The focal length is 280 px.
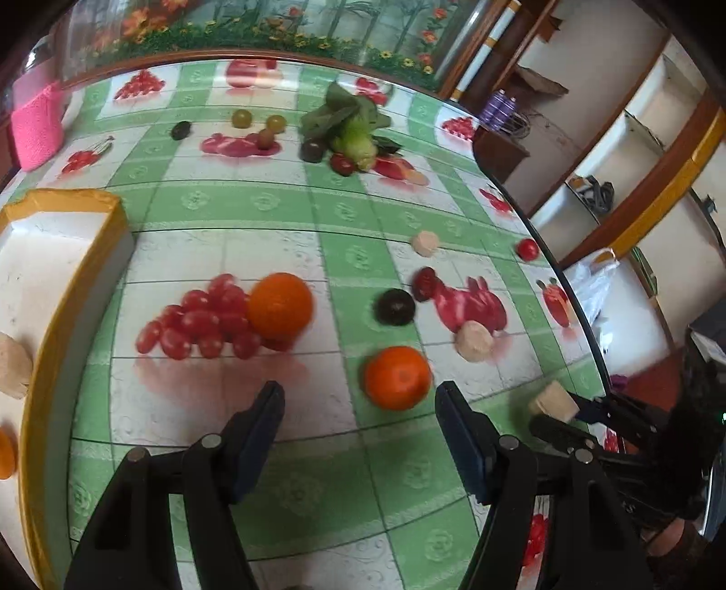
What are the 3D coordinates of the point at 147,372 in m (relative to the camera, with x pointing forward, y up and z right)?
(0.111, -0.031, -0.109)

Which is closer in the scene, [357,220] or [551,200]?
[357,220]

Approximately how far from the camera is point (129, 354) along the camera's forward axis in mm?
110

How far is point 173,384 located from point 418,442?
138 mm

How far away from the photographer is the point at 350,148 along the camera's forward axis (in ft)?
0.827

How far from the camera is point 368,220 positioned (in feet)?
0.759

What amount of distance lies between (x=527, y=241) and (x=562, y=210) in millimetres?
1103

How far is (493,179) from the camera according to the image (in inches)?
16.99

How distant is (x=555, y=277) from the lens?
33.1cm

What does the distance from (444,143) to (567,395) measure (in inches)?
18.01

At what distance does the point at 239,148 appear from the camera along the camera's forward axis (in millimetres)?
229

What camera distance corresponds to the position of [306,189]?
0.225 m

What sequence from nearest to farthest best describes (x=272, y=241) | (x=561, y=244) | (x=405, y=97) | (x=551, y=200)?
(x=272, y=241), (x=405, y=97), (x=551, y=200), (x=561, y=244)

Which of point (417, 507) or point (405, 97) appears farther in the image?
point (405, 97)

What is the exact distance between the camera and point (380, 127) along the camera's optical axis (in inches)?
11.66

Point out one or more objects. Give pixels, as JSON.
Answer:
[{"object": "yellow-rimmed tray", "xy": [68, 291]}]

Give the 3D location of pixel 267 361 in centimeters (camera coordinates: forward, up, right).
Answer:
(14.1, -2.6, -4.8)

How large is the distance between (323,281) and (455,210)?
21.5 cm
